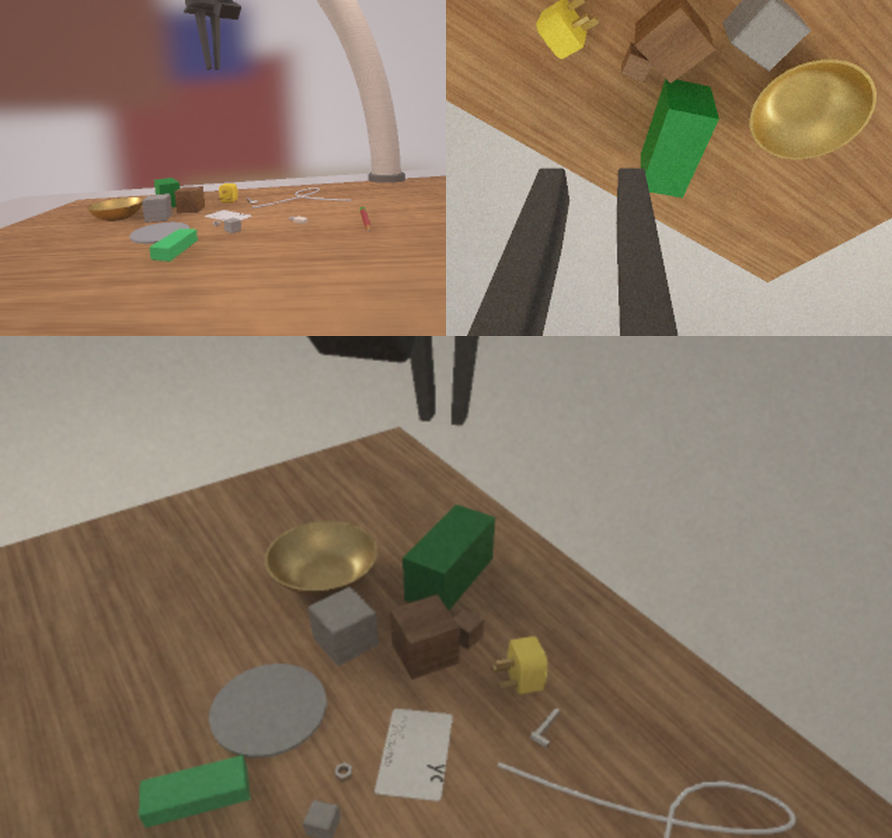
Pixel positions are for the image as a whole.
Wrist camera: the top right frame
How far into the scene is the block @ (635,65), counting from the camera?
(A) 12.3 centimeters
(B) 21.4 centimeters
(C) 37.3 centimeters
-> C
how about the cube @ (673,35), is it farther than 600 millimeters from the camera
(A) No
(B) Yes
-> A
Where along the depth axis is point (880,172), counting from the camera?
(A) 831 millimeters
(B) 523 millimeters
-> B
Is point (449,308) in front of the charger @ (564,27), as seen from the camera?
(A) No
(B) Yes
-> A
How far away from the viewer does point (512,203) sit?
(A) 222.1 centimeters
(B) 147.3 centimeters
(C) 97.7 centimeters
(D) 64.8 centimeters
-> B
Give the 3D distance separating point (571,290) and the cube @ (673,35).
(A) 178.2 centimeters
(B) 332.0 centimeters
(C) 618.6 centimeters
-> A
